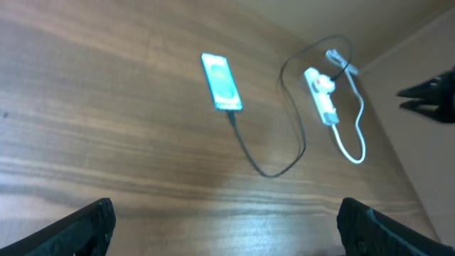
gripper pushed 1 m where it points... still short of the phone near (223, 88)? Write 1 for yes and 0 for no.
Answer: 0
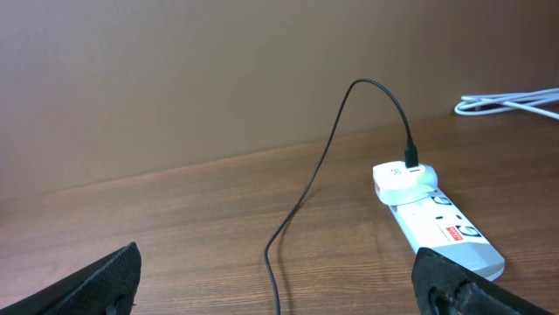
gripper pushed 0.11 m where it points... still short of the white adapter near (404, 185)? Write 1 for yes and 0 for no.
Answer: 1
